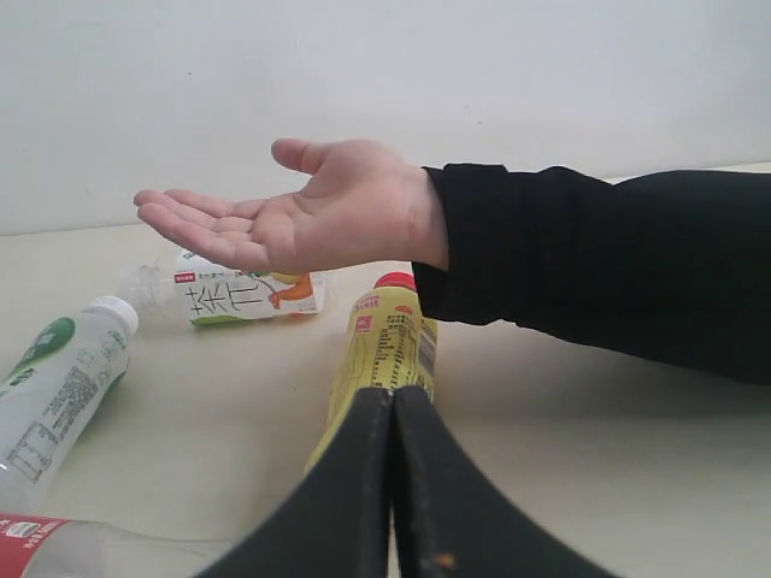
Taken left-right from the claw, the black sleeve at (648, 267) is located 125 mm to the right.
The left/right gap between the gripper fingers and the green label at (60, 331) measures 221 mm to the left.
Along the tool axis, the green label at (60, 331) sits beyond the tool tip by 274 mm.
